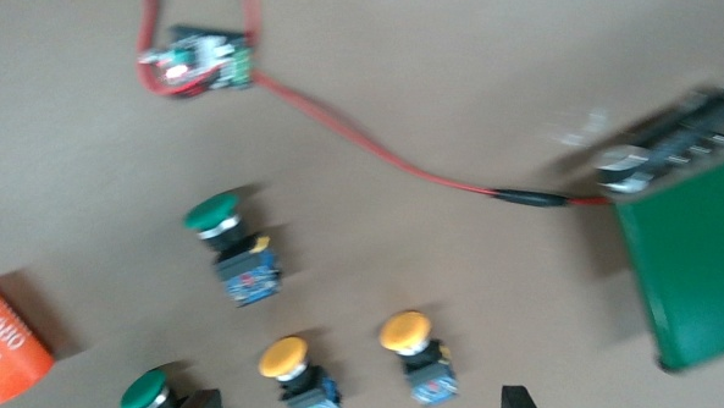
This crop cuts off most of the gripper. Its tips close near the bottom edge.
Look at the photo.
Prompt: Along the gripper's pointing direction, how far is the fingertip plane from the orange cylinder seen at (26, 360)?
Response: 7.2 inches

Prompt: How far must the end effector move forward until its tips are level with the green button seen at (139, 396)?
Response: 8.0 inches

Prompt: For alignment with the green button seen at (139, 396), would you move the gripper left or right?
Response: left

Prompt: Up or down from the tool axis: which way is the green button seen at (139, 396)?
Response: down

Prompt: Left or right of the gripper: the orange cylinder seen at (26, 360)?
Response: left

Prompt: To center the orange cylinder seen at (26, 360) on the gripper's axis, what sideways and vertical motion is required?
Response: 10.5 inches to the left, 2.4 inches down

